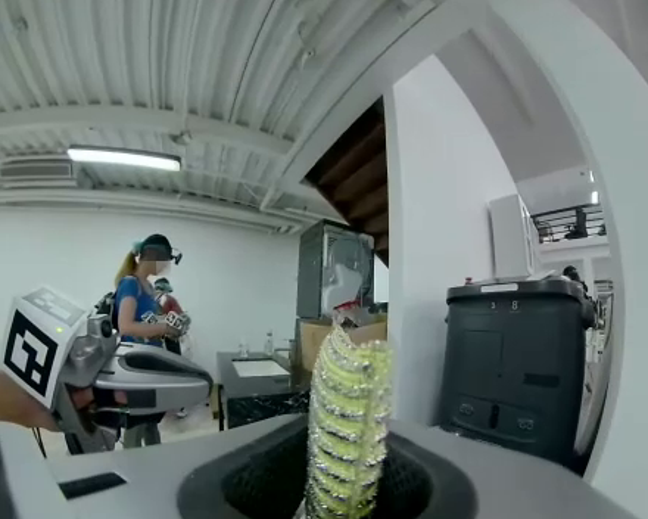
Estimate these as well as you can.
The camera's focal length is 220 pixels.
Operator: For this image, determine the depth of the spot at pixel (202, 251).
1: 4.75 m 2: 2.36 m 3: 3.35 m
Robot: 3
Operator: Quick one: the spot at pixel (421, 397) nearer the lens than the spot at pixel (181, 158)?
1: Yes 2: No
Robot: 1
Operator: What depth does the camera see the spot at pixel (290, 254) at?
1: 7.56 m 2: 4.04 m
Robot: 2
